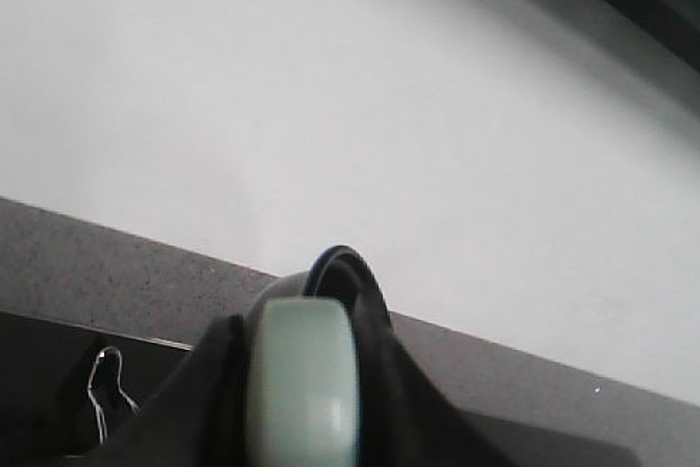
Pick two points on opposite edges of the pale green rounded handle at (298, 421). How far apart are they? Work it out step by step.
Physical size ≈ 1.4 cm
Edge pixels: (246, 421), (357, 421)
Size in pixels = 357 - 246 = 111 px
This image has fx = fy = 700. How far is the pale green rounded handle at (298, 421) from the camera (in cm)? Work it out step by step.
Distance = focal length * physical size / size in pixels = 700 * 1.4 / 111 = 8.8 cm
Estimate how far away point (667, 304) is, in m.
0.750
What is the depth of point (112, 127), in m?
0.440
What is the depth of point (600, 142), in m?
0.554
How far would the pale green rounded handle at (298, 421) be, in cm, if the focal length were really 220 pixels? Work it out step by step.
Distance = focal length * physical size / size in pixels = 220 * 1.4 / 111 = 2.8 cm
